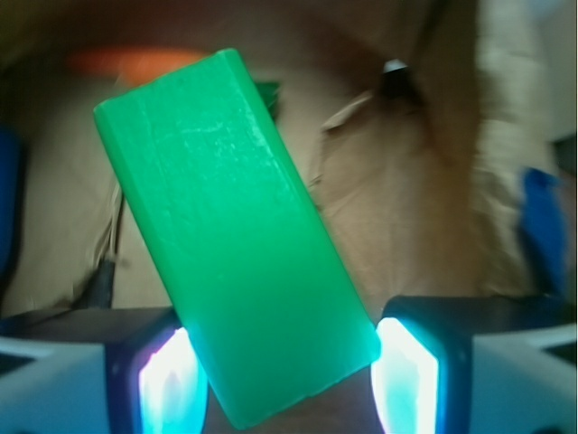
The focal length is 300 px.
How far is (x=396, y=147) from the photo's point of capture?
17.1cm

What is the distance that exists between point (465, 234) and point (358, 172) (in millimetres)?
70

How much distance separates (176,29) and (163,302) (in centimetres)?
15.4

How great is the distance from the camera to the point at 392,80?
17.4 centimetres

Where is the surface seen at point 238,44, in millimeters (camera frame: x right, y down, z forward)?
(-20, -101, 167)

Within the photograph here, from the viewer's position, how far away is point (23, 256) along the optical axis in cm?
15.1

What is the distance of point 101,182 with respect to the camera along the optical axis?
158mm

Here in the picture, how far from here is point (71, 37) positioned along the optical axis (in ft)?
0.532

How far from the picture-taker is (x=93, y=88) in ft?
0.533

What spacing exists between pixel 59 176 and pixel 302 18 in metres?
0.161

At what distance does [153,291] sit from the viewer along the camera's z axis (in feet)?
0.509

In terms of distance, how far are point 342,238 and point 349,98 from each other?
0.083m

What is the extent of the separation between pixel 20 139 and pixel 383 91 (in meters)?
0.212

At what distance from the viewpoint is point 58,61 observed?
162mm

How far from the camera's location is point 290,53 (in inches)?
6.60

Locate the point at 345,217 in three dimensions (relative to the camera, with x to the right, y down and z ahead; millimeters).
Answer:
(40, -2, 168)

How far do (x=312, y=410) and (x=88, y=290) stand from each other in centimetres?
13.7

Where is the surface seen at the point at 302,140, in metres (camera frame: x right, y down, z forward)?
(0.016, -0.046, 0.169)
